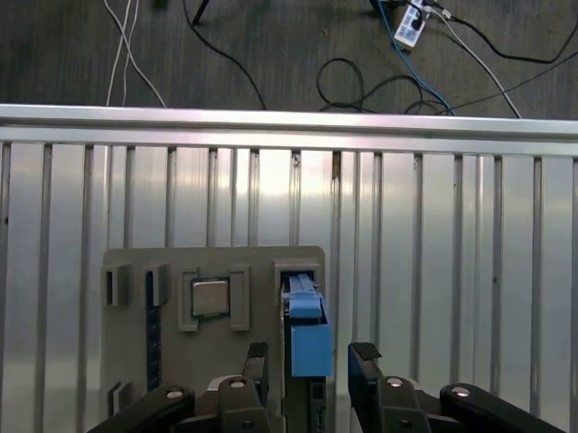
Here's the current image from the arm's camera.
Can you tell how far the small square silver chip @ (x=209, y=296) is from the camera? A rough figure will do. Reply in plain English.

The camera's distance to the small square silver chip @ (x=209, y=296) comes out to 33 cm.

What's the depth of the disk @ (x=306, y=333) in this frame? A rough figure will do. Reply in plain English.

The disk @ (x=306, y=333) sits 19 cm from the camera.

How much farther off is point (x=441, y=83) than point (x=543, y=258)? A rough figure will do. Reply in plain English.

The distance from the camera to point (x=441, y=83) minus the distance to point (x=543, y=258) comes out to 85 cm.

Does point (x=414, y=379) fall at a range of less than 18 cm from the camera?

No.

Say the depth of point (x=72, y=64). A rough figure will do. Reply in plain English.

Point (x=72, y=64) lies at roughly 119 cm from the camera.

